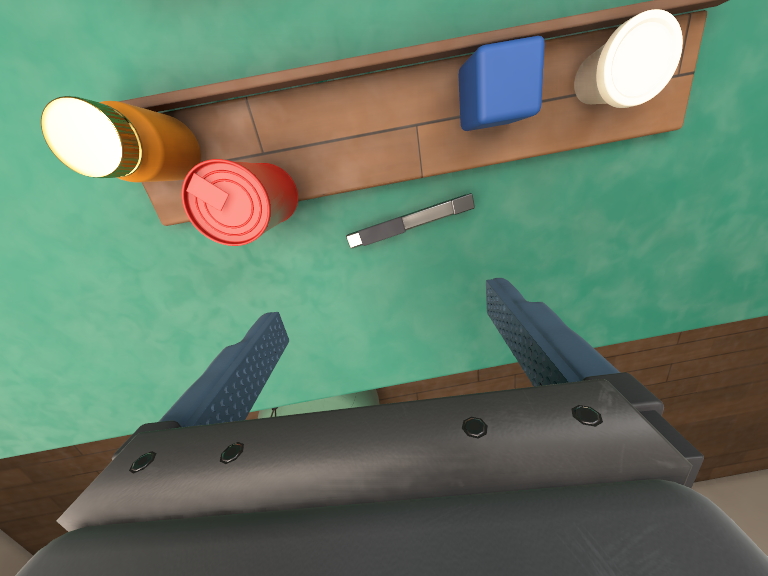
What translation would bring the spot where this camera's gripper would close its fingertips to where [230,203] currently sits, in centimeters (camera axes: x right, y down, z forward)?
(-10.6, -7.2, 4.4)

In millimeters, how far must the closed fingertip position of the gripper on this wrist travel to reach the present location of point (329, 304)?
203

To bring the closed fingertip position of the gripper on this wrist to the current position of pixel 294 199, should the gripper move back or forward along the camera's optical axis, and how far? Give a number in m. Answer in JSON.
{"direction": "forward", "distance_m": 0.118}

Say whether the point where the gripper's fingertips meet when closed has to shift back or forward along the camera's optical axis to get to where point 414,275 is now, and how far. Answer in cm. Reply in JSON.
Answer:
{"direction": "forward", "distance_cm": 18.5}

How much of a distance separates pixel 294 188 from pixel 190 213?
10.2 cm

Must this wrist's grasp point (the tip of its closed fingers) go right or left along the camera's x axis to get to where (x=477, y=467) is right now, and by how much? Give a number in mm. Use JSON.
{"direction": "right", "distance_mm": 17}

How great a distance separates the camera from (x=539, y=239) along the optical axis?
33.1cm

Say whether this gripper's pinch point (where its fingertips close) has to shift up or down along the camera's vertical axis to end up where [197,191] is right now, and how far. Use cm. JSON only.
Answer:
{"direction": "up", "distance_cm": 7.8}

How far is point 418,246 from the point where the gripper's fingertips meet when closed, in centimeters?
18.7

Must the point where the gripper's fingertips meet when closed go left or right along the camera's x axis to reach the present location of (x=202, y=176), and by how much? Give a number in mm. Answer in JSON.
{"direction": "left", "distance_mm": 121}

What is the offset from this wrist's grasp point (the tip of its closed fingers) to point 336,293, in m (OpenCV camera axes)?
(-0.056, -0.006, 0.187)

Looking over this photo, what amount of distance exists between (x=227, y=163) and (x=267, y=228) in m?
0.05

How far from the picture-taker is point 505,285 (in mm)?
132

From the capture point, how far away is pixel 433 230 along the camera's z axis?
0.32 meters

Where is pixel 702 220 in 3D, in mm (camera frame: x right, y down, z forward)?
(383, -81, 336)

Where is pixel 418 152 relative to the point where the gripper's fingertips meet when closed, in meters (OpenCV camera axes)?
(0.035, -0.146, 0.123)

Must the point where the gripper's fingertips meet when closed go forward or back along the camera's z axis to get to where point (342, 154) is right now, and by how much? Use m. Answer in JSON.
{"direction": "forward", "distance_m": 0.119}

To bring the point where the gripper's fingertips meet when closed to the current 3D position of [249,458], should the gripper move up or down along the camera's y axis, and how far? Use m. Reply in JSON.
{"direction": "down", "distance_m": 0.022}

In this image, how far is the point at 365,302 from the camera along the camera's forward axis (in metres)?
0.35

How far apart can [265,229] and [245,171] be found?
39mm
